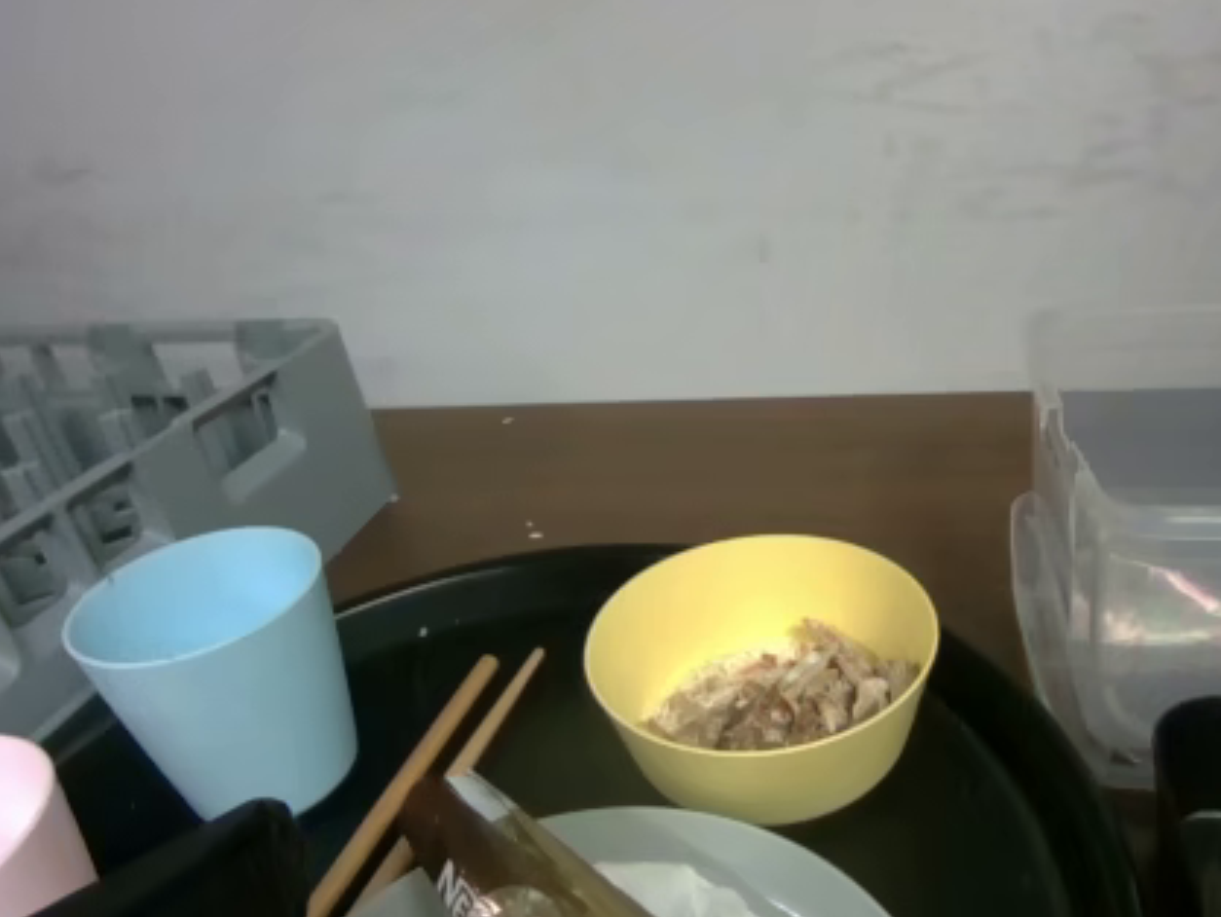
range to the wooden chopstick @ [372, 827]: 31.9cm
the pale plate @ [795, 889] camera distance: 27.0cm
front-most of the yellow bowl @ [722, 597], the light blue cup @ [211, 684]: the light blue cup
the yellow bowl @ [722, 597] est. width: 11.7cm
